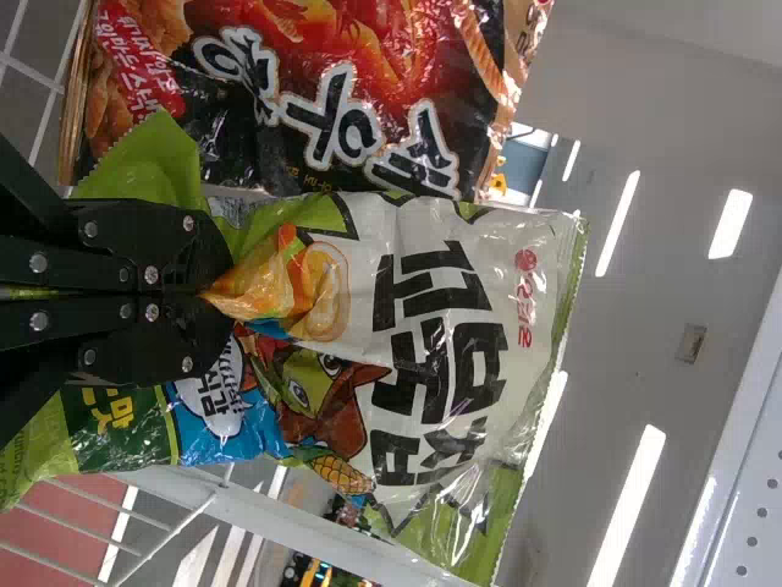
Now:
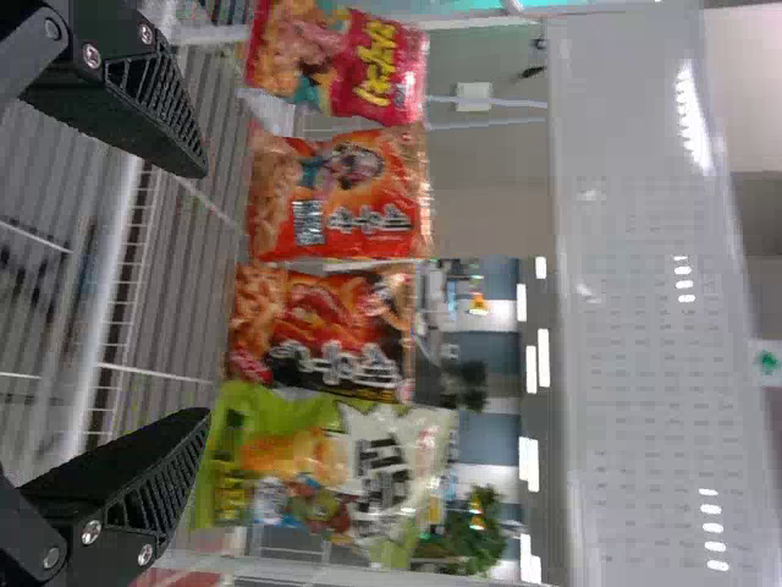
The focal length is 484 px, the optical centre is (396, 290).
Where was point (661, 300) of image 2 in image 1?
out of view
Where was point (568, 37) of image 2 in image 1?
out of view
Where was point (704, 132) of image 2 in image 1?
out of view
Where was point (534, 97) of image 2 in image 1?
out of view
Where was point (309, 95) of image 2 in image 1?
out of view
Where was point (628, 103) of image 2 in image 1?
out of view
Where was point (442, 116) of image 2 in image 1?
out of view
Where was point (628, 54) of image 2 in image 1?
out of view
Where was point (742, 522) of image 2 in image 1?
out of view
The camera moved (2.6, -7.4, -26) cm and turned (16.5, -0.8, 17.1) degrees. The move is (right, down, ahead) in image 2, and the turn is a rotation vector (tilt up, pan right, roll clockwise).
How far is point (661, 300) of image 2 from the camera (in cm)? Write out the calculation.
In image 1: out of view, so can't triangulate
Depth by eye ≈ 51.7 cm
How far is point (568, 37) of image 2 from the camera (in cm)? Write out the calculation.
In image 1: out of view, so can't triangulate
Depth by eye ≈ 61.7 cm
